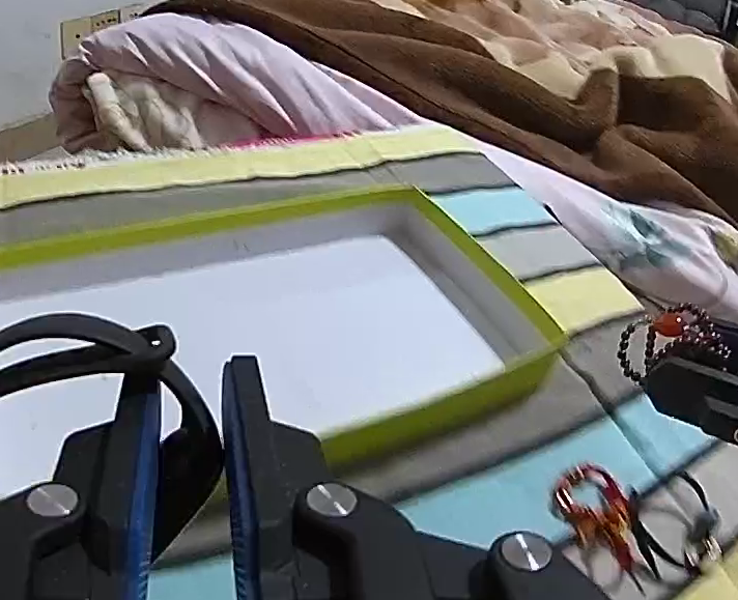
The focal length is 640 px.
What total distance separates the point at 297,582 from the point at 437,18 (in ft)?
3.05

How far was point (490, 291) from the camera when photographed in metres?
0.36

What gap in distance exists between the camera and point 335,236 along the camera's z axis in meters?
0.39

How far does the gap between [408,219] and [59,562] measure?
360 millimetres

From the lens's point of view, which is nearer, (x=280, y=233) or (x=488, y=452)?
(x=488, y=452)

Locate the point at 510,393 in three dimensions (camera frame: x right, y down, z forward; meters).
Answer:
(0.073, 0.047, 0.315)

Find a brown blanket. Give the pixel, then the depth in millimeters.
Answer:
(664, 111), 702 millimeters

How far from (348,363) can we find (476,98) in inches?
19.85

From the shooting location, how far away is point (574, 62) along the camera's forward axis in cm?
84.2

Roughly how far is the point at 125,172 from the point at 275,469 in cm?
37.8

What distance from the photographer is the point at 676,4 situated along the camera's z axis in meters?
1.96

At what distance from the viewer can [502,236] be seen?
1.421 ft

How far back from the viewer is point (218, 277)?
350 mm

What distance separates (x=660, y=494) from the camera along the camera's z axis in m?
0.29

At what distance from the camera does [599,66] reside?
29.62 inches

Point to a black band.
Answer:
[32,344]

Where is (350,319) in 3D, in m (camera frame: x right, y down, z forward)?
(-0.010, 0.011, 0.346)

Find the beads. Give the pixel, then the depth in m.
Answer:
[670, 334], 0.202 m

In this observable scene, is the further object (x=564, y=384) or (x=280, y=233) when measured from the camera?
(x=280, y=233)

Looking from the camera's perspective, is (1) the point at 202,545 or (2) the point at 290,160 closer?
(1) the point at 202,545
